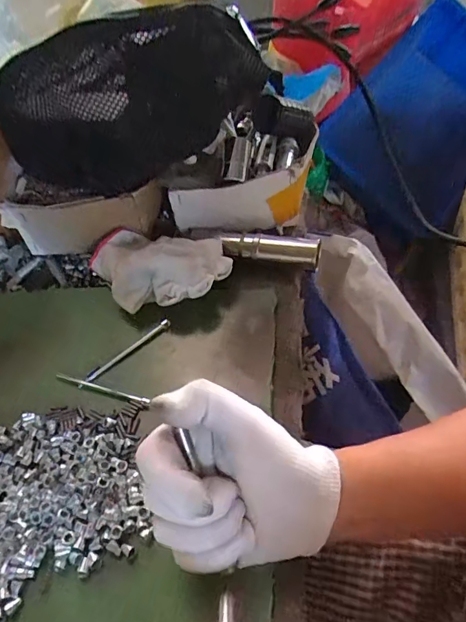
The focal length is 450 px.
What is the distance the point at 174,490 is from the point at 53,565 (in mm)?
124

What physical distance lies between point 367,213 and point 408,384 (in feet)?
1.51

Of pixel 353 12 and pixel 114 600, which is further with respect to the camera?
pixel 353 12

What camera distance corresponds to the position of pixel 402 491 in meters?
0.27

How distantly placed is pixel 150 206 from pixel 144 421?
0.20 m

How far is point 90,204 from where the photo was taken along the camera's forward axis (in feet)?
1.36

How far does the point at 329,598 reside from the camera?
37.6cm

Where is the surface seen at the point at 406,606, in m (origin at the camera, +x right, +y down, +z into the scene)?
(0.142, 0.240, 0.367)

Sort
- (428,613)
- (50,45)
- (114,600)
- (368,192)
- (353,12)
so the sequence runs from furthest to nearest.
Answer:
(368,192)
(353,12)
(50,45)
(428,613)
(114,600)

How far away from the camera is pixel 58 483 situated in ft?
1.00

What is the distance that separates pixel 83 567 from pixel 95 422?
3.85 inches

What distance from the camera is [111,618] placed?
0.26m

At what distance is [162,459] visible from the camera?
225 millimetres

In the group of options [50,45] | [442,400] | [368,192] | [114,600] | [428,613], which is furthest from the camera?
[368,192]

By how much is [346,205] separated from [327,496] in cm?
78.5

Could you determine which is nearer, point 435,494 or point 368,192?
point 435,494

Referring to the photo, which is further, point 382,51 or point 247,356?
point 382,51

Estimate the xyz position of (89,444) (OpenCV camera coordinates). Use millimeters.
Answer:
(-103, 96, 321)

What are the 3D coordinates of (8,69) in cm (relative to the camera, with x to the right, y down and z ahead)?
(-20.4, -21.9, 41.4)

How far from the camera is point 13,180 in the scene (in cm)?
45.0

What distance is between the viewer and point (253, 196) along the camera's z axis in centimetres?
42.9

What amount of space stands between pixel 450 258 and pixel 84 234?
0.73 meters

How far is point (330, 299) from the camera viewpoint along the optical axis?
0.70 meters
